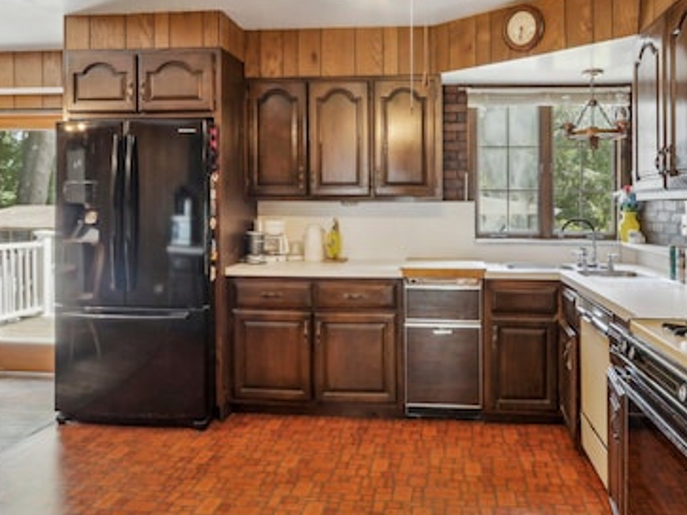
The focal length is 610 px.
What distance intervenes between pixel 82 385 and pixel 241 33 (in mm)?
2333

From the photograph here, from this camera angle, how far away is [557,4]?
3.08 metres

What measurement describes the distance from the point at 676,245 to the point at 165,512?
2.78 m

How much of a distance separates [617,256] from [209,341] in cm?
259

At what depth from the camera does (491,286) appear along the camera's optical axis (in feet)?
11.3

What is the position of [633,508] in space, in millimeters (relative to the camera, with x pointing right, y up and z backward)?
(971, -834, -2017)

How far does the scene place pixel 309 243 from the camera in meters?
4.15

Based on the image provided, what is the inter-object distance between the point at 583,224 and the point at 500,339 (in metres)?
1.14

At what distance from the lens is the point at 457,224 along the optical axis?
4125mm

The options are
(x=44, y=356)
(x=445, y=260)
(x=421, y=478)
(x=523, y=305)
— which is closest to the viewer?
(x=421, y=478)

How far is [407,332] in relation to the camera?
358 centimetres

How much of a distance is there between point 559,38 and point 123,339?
9.72ft

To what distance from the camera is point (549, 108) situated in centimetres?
401

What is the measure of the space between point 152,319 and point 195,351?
309mm

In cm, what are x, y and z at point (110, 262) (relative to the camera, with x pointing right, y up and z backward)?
(-131, -2, -360)

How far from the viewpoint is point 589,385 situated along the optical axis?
2794mm

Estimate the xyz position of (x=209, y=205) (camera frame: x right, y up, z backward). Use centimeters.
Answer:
(-75, 30, -352)

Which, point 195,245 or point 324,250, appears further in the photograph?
point 324,250

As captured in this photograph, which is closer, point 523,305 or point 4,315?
point 523,305

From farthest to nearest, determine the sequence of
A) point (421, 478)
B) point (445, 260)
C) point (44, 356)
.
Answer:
1. point (44, 356)
2. point (445, 260)
3. point (421, 478)

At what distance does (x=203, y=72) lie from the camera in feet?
11.6

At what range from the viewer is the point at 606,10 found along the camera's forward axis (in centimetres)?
290
